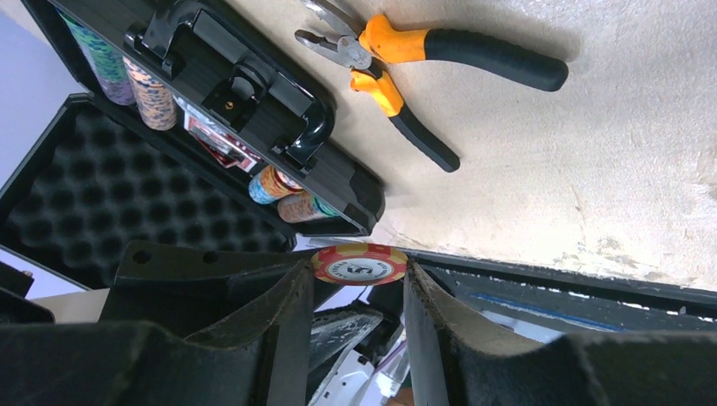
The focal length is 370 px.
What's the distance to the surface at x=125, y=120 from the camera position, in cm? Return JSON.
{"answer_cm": 43.7}
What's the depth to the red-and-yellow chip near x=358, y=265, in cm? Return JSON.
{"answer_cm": 14.7}
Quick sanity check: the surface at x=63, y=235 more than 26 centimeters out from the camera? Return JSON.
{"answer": true}
